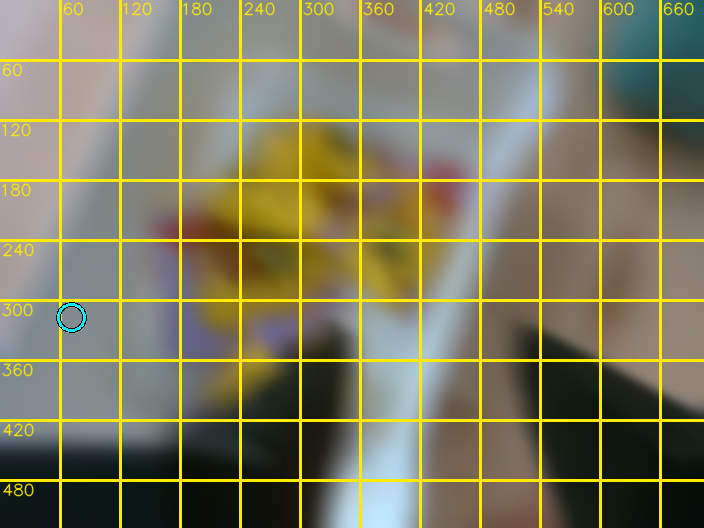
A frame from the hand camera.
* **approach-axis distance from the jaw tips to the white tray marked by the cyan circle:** 4.8 cm
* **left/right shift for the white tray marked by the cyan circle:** 12.1 cm to the left
